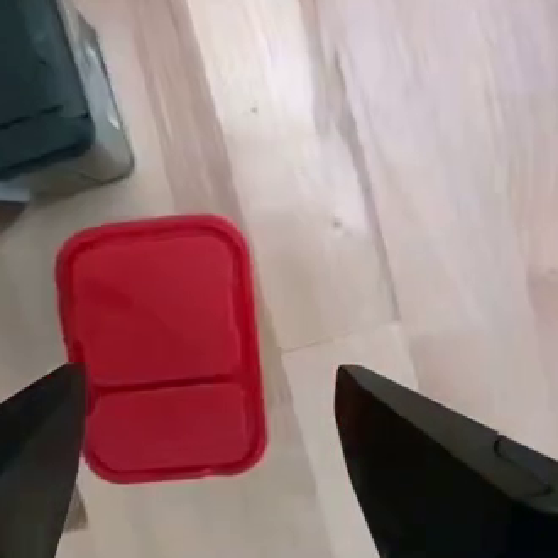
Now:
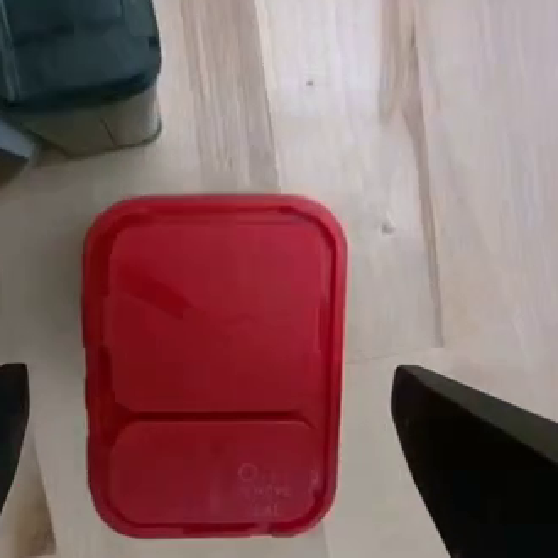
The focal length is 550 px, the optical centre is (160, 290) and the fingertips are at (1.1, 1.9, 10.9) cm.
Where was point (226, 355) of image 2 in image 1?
[166, 338]
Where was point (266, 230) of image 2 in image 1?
[186, 242]
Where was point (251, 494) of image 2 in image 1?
[199, 443]
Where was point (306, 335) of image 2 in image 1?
[223, 318]
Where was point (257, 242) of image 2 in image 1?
[177, 252]
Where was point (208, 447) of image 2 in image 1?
[162, 408]
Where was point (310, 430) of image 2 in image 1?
[238, 389]
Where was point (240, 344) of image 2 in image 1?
[176, 328]
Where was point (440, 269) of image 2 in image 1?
[388, 254]
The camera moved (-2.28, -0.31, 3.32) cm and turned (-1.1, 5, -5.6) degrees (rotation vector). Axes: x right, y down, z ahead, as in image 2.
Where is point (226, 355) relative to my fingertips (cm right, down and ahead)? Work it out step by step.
Same point in image 1: (166, 338)
Lens distortion: small
Without the rotation = (166, 338) rotated by (1.1, -5, 5.6) degrees = (114, 326)
Parallax in x = 114 − 226 = -112 px
Pixels from centre = 114 − 160 = -46 px
Depth = (focal length × move right − pixels from centre × move ahead) ÷ parallax = (550 × (-2.28) − (-46) × 3.32) ÷ (-112) = (-1254 − (-152.72)) ÷ (-112) = -1101.28 ÷ (-112) = 9.8 cm
Right of the camera = (x − centre x) × depth ÷ focal length = (226 − 160) × 9.8 ÷ 550 = 1.2 cm
Down from the camera = (y − centre y) × depth ÷ focal length = (355 − 290) × 9.8 ÷ 550 = 1.2 cm
From the fingertips = (right, down, depth) − fingertips = (1.2, 1.2, 9.8) − (1.1, 1.9, 10.9) = (0.1, -0.7, -1.1) cm
If I closed now, would that point be between the fingertips? maybe
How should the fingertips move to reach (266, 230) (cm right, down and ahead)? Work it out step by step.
Same point in image 1: (186, 242)
Lens distortion: small
Without the rotation = (186, 242) rotated by (1.1, -5, 5.6) degrees = (143, 232)
Parallax in x = 143 − 266 = -123 px
Pixels from centre = 143 − 160 = -17 px
Depth = (focal length × move right − pixels from centre × move ahead) ÷ parallax = (550 × (-2.28) − (-17) × 3.32) ÷ (-123) = (-1254 − (-56.44)) ÷ (-123) = -1197.56 ÷ (-123) = 9.7 cm
Right of the camera = (x − centre x) × depth ÷ focal length = (266 − 160) × 9.7 ÷ 550 = 1.9 cm
Down from the camera = (y − centre y) × depth ÷ focal length = (230 − 290) × 9.7 ÷ 550 = -1.1 cm
From the fingertips = (right, down, depth) − fingertips = (1.9, -1.1, 9.7) − (1.1, 1.9, 10.9) = (0.8, -3.0, -1.2) cm
If I closed now, would that point be between the fingertips? no
